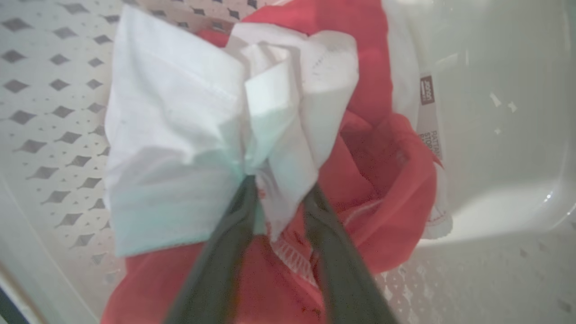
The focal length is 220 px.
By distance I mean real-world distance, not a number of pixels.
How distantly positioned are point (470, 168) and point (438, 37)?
89 mm

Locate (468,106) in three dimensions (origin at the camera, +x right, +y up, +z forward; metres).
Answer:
(0.116, 0.031, 0.138)

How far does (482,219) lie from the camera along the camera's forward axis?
15.4 centimetres

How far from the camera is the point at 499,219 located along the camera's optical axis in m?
0.150

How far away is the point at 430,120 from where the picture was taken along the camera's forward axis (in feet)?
0.486

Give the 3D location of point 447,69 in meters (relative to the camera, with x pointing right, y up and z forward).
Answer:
(0.101, 0.055, 0.137)

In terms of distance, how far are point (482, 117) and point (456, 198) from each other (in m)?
0.058

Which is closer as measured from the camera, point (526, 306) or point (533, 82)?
point (533, 82)

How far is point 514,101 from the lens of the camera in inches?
4.86

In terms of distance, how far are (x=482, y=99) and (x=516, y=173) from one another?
0.172ft

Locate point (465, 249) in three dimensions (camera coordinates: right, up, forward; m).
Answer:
(0.136, -0.072, 0.163)

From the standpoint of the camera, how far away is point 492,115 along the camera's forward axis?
5.24 inches

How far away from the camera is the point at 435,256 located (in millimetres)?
168

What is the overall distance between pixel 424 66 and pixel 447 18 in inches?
1.11

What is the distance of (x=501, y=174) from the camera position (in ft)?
0.459

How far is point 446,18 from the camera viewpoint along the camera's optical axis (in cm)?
12.5

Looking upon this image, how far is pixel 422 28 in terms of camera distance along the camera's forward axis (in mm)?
132

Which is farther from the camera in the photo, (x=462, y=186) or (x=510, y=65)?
(x=462, y=186)

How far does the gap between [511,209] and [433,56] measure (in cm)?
11.7
